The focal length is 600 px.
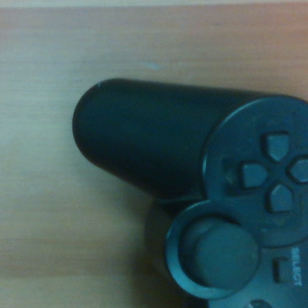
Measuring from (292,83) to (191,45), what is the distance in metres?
0.039

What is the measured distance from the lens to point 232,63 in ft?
0.728

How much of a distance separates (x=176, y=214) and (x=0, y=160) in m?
0.077

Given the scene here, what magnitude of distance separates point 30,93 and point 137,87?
4.1cm

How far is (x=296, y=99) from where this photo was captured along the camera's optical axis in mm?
178

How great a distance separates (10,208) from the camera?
216 mm

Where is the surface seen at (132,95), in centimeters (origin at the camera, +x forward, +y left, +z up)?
(20.1, 0.7, 2.0)

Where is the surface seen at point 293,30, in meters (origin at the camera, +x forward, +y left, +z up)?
(0.224, -0.050, 0.045)

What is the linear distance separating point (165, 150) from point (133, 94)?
29 mm

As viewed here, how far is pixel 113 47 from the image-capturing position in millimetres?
218

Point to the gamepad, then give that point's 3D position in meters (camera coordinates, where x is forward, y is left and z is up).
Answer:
(241, 221), at (0.176, -0.025, -0.019)

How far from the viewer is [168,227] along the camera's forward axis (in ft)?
0.568

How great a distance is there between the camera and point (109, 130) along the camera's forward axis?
0.654 ft

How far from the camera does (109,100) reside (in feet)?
0.671

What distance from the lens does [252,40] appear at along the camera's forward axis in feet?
0.730
